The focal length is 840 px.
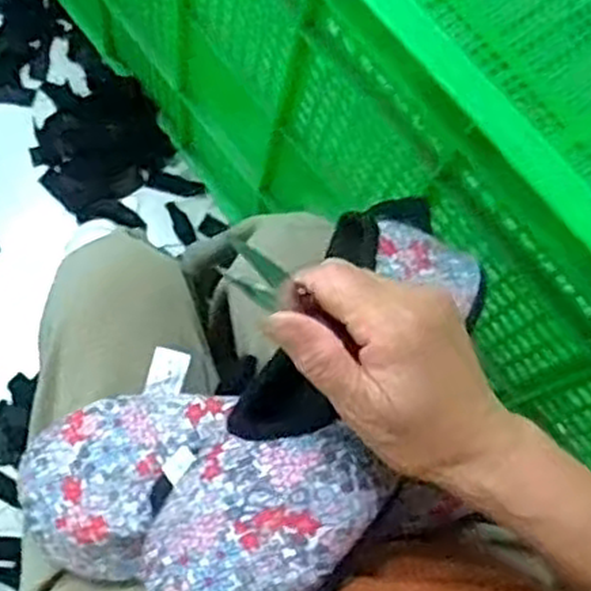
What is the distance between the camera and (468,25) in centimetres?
116.2

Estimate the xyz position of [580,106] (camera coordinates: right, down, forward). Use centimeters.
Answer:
(36.0, -24.2, 113.6)

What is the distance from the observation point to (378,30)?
0.52 m

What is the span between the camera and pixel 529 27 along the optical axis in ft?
3.86

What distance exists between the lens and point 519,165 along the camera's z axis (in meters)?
0.49

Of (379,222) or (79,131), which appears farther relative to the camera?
(79,131)

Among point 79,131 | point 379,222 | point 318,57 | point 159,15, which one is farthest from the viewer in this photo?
point 79,131

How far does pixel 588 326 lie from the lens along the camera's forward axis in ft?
1.80

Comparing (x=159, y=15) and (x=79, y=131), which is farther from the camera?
(x=79, y=131)

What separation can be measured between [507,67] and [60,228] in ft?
2.00

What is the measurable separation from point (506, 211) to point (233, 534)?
28.2 cm

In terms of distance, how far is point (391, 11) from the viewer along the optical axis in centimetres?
50.5

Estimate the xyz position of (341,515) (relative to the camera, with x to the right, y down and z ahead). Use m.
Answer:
(0.019, 0.097, 0.377)

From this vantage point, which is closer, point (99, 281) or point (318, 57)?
point (99, 281)

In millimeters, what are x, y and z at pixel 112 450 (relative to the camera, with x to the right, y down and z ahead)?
(-100, 84, 452)

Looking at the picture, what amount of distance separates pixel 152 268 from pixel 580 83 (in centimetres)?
79.7

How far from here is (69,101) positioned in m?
1.03

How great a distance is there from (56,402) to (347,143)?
31.4 centimetres

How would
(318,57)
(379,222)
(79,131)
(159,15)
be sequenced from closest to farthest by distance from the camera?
(379,222) → (318,57) → (159,15) → (79,131)

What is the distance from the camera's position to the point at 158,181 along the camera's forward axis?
1030mm

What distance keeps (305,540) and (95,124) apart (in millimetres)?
781

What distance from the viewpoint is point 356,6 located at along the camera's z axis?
1.699 feet

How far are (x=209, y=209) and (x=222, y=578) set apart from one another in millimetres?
696
